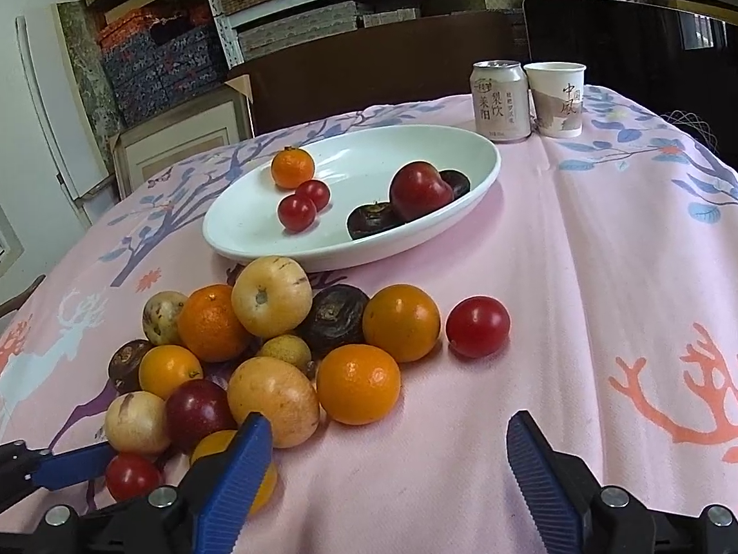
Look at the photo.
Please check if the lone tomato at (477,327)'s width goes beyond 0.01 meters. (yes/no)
yes
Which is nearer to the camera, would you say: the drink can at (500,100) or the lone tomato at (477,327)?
the lone tomato
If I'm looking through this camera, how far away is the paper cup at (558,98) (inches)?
about 14.2 inches
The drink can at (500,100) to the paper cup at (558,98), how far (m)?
about 0.067 meters
